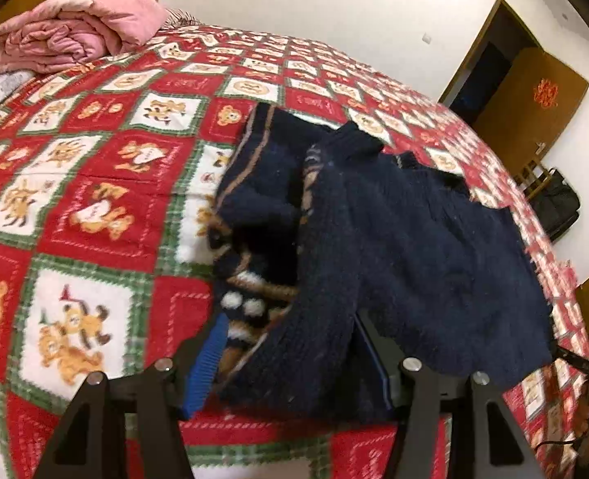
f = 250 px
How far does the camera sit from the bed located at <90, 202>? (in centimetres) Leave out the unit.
13.6
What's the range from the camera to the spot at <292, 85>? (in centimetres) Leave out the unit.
37.3
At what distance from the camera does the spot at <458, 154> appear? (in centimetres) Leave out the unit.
49.8
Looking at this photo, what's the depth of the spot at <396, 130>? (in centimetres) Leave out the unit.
42.8
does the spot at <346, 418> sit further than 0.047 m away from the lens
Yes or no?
yes
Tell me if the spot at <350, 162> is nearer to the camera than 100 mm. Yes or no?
no
